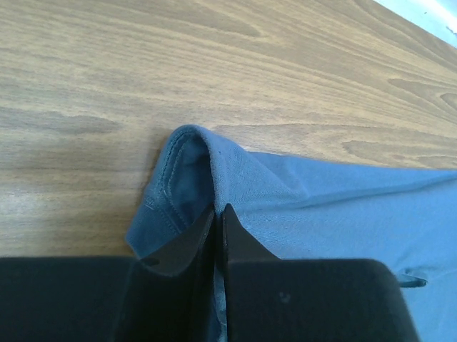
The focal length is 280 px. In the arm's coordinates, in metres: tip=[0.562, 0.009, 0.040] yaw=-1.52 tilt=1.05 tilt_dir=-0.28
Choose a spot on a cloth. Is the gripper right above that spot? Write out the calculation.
Cloth: at (307, 208)
Where the gripper would land: (202, 204)
Error right in the picture ≈ 0.084 m
Error up in the picture ≈ -0.005 m
Picture right, in the arm's axes = (cos(yaw), sin(yaw)) = (cos(-1.52), sin(-1.52)) = (0.051, -0.999)
Picture up, in the arm's axes = (-sin(yaw), cos(yaw)) = (0.999, 0.051)
Move = error right × picture right + error up × picture up = 0.084 × (0.051, -0.999) + (-0.005) × (0.999, 0.051) = (-0.001, -0.084) m
Target = tip + move = (0.562, 0.009) + (-0.001, -0.084) = (0.561, -0.075) m
Length of the move = √((-0.001)² + (-0.084)²) = 0.084 m
Lined up (within 0.02 m)? 0.084 ≥ 0.02, so no
